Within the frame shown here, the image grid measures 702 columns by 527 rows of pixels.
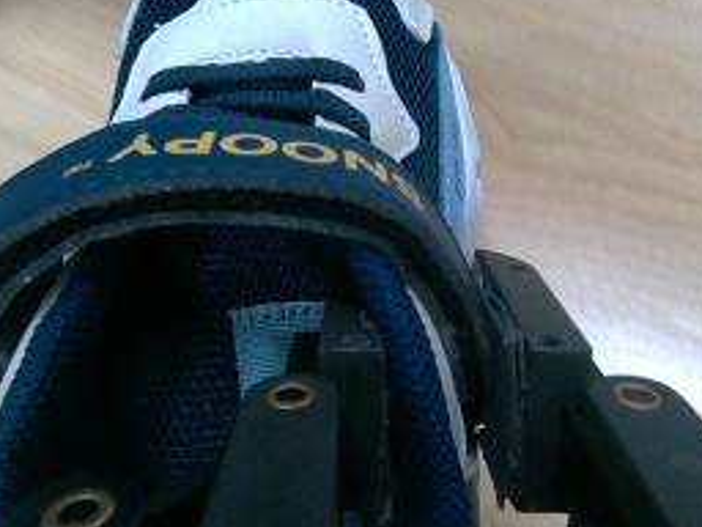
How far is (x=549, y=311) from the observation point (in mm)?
85

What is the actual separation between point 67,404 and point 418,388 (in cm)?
4.7

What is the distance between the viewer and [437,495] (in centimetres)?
8.1

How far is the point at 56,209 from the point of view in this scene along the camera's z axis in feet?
0.224

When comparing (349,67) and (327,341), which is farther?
(349,67)

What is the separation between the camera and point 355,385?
0.075 metres

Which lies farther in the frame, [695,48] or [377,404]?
[695,48]

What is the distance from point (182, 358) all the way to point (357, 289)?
32 mm

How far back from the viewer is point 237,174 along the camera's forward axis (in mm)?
69

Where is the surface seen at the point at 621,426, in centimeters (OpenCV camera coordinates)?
(3.0, 1.8, 6.4)

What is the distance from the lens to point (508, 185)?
21.1 centimetres

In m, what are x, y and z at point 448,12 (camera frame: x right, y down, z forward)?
(0.041, -0.106, 0.251)

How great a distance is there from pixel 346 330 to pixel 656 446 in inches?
1.53

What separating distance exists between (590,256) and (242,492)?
0.545 ft

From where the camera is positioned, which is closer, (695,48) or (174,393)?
(174,393)

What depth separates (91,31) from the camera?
11.81 inches

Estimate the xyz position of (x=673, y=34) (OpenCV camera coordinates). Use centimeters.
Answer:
(12.3, -8.7, 22.1)

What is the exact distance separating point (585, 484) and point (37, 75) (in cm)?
31.3

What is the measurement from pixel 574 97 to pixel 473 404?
168mm

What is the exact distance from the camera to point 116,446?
92 millimetres

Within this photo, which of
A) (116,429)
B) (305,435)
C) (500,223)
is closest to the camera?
(305,435)

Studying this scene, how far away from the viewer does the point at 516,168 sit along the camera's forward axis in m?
0.213

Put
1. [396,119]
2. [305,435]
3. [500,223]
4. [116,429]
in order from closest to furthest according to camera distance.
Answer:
[305,435] < [116,429] < [396,119] < [500,223]
